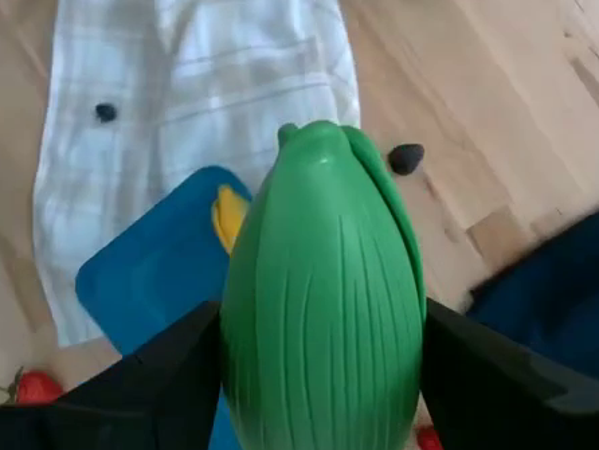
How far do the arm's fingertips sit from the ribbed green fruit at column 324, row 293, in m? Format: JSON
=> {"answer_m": 0.036}
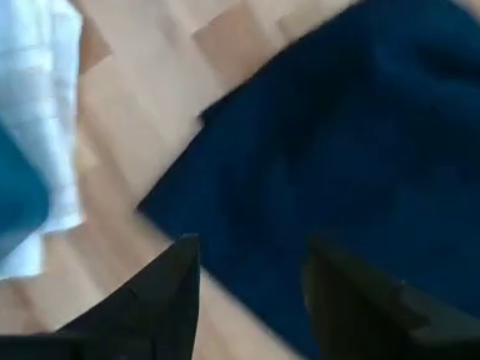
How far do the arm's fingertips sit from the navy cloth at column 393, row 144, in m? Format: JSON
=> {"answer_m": 0.130}
